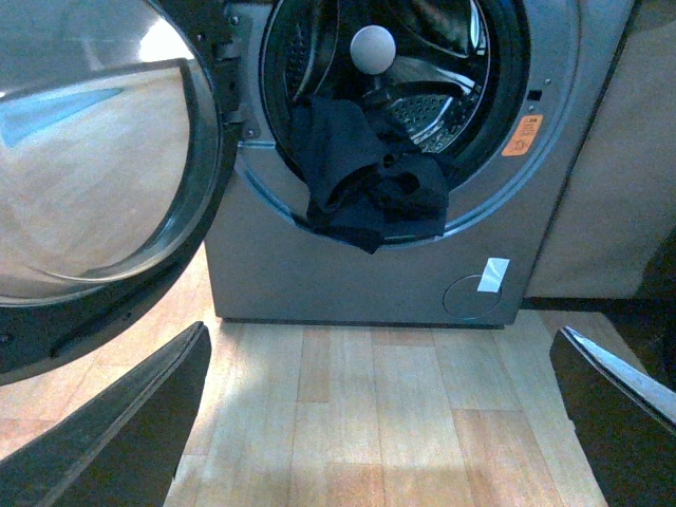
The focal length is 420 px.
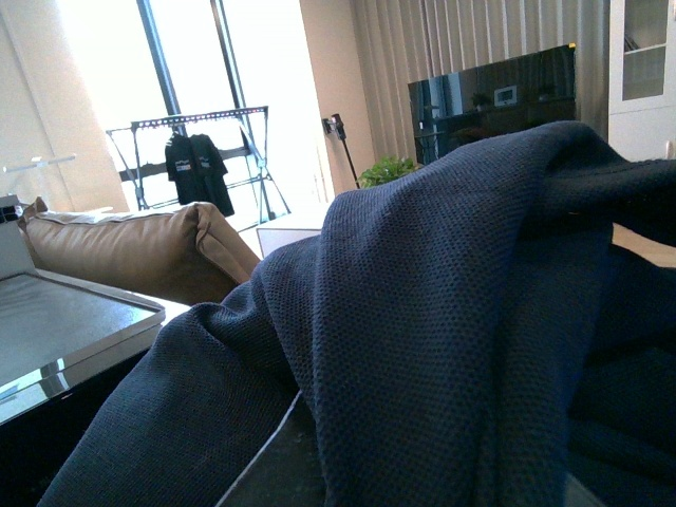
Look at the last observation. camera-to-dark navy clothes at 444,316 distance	6.4 cm.
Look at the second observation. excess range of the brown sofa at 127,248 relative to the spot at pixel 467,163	64.1 cm.
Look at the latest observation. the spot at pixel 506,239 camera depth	6.8 cm.
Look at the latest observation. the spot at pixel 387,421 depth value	6.1 cm.
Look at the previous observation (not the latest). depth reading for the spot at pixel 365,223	68.3 cm.
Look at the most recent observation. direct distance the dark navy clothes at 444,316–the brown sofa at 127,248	75.9 cm.
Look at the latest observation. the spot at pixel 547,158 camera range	8.1 cm.
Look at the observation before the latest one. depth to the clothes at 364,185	63.9 cm.
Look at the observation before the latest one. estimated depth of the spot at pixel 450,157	70.2 cm.
